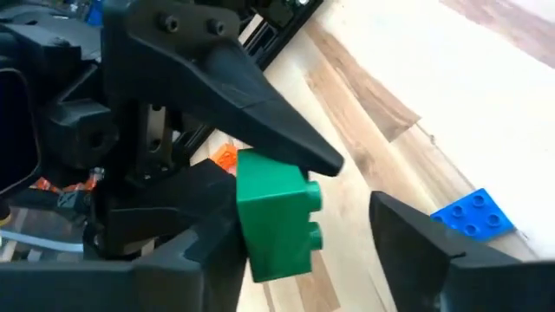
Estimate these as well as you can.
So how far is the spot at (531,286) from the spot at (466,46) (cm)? 29.7
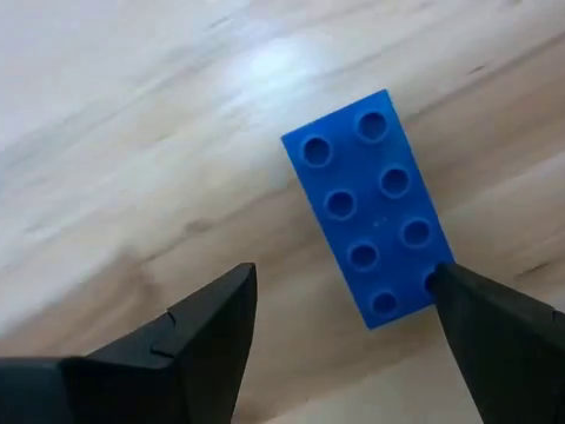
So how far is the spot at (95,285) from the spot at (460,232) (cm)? 12.7
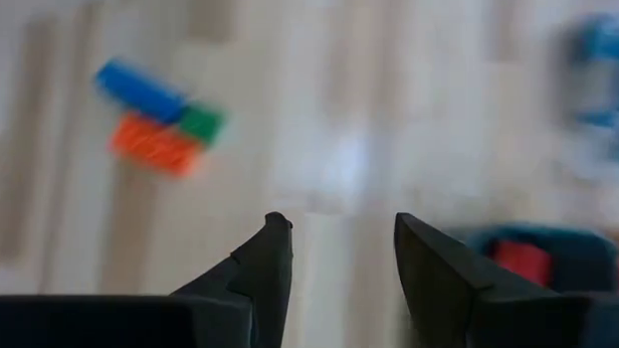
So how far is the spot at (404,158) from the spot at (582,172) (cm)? 19.7
